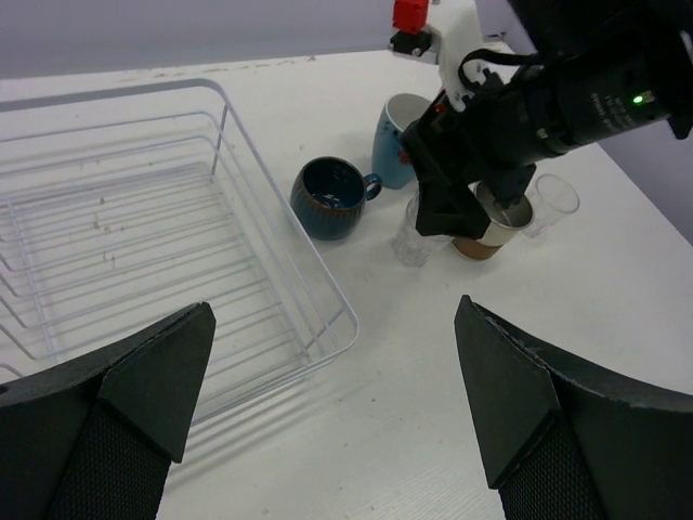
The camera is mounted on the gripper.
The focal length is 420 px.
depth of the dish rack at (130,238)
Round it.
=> around 0.43 meters
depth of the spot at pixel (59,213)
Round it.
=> around 0.43 meters
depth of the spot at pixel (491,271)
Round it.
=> around 0.54 meters
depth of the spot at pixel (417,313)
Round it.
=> around 0.48 meters
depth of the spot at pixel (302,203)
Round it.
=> around 0.45 meters
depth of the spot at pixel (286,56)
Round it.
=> around 0.68 meters
